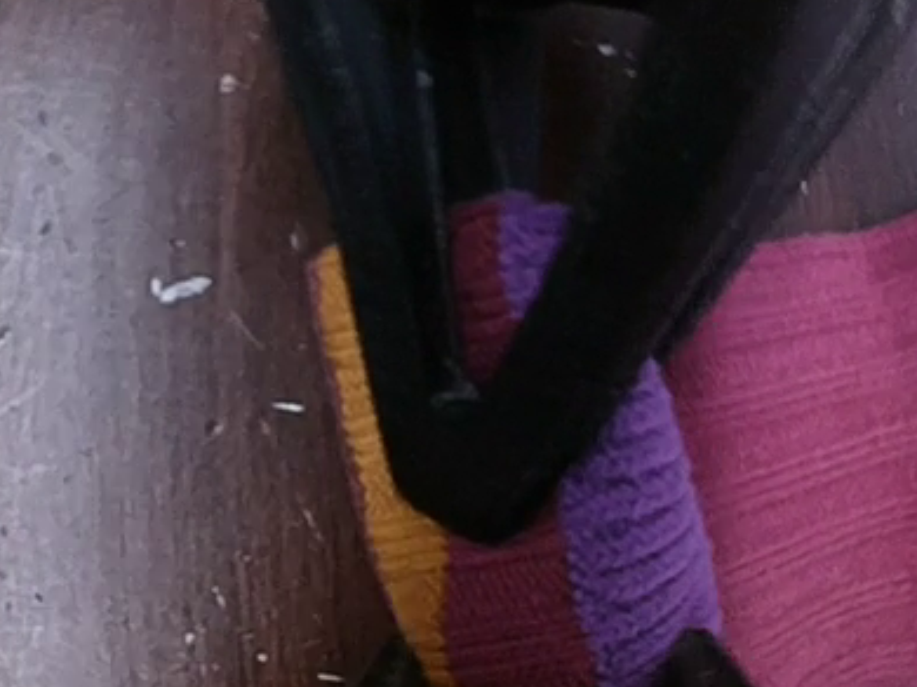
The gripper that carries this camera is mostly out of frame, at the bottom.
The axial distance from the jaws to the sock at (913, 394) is 4.0 cm.
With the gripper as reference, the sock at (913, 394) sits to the right.
